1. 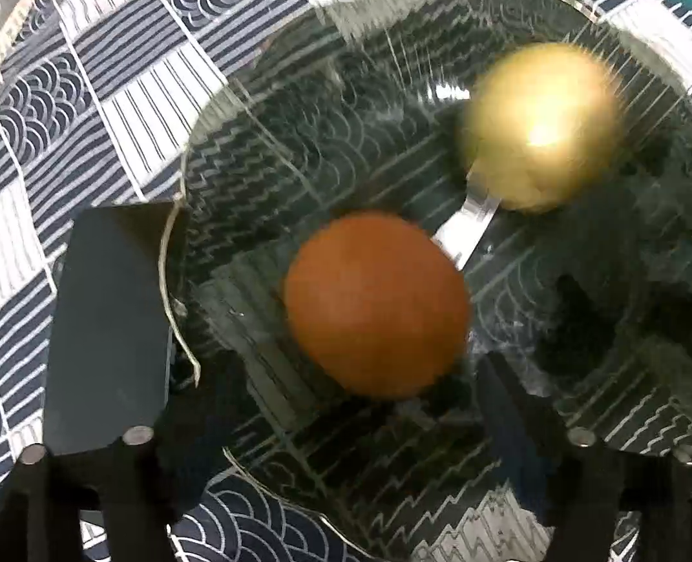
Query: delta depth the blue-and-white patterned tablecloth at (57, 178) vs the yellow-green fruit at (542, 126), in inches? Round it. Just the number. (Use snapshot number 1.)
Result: 3
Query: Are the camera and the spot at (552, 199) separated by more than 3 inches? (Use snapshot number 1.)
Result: Yes
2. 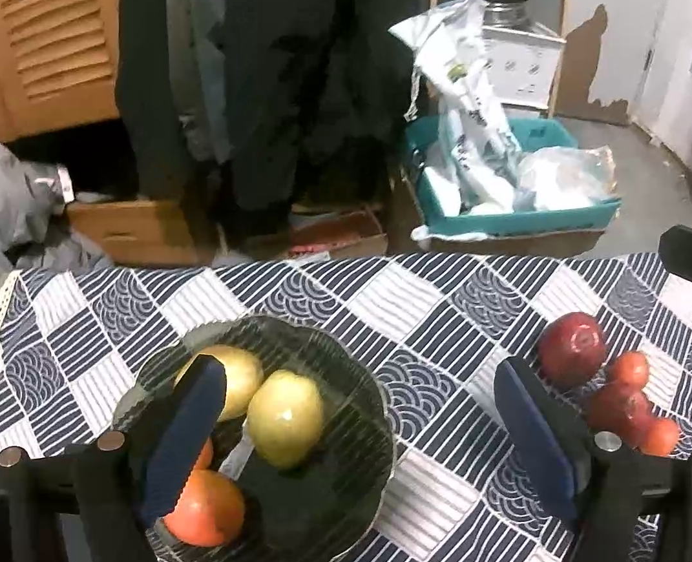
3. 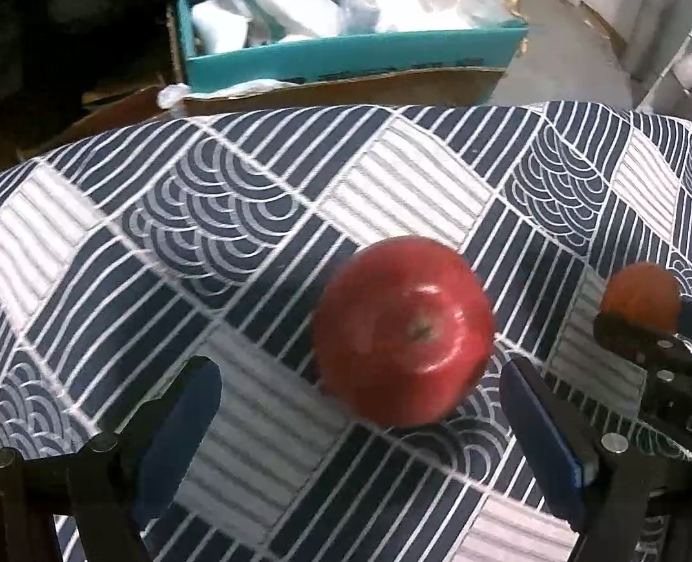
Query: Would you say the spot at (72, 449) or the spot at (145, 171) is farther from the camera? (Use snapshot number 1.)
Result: spot at (145, 171)
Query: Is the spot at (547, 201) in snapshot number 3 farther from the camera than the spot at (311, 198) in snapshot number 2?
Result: No
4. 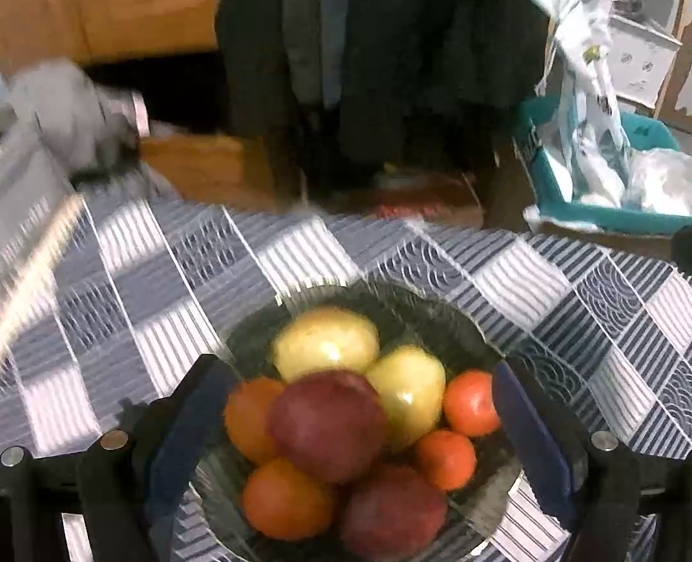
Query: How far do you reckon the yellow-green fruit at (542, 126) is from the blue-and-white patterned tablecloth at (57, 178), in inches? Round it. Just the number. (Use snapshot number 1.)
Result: 10
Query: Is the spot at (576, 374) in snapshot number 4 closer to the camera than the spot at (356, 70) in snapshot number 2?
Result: Yes
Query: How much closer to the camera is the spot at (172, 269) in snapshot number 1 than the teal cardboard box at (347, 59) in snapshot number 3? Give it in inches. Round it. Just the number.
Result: 7
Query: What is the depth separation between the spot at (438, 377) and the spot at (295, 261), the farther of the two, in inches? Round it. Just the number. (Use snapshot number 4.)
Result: 4
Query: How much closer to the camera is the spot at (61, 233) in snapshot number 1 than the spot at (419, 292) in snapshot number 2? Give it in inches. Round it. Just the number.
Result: 9
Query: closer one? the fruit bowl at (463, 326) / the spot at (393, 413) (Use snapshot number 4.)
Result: spot at (393, 413)
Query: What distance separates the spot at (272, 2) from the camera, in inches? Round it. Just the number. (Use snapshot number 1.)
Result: 8
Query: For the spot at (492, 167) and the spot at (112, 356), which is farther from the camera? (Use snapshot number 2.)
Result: spot at (492, 167)
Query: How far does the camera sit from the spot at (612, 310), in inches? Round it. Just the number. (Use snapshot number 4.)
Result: 13
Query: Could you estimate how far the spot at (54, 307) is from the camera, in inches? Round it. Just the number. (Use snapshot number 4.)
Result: 13
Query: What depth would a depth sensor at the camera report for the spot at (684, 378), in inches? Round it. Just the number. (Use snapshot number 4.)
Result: 12
